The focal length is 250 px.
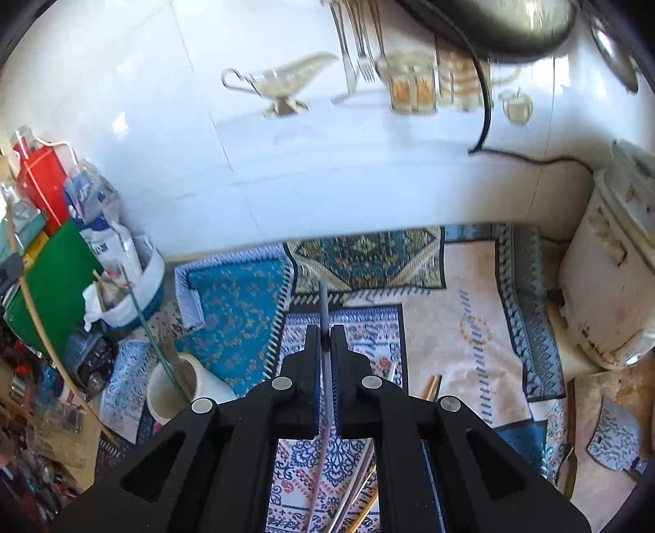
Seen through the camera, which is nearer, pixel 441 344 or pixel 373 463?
pixel 373 463

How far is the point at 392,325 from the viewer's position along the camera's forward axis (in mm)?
334

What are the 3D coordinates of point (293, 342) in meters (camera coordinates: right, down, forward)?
(-0.038, 0.100, 0.347)

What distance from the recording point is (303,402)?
7.3 cm

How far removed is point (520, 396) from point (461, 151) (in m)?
0.317

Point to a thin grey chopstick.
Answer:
(324,306)

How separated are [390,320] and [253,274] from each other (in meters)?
0.253

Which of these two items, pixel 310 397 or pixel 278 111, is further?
pixel 278 111

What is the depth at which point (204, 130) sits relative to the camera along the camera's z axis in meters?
0.272

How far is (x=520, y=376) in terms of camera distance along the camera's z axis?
0.749ft

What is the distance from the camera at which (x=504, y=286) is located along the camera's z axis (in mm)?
320

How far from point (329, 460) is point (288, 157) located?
14.65 inches

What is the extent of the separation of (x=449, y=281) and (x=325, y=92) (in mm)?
318

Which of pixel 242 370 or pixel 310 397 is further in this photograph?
pixel 242 370

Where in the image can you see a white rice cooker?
(614, 287)

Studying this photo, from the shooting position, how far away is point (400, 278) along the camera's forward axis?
38.2cm

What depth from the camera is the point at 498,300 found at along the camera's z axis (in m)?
0.315

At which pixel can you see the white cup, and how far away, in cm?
(204,383), 23.3 cm

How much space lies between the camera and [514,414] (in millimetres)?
201

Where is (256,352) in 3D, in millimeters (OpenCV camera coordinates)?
(-93, 119, 347)
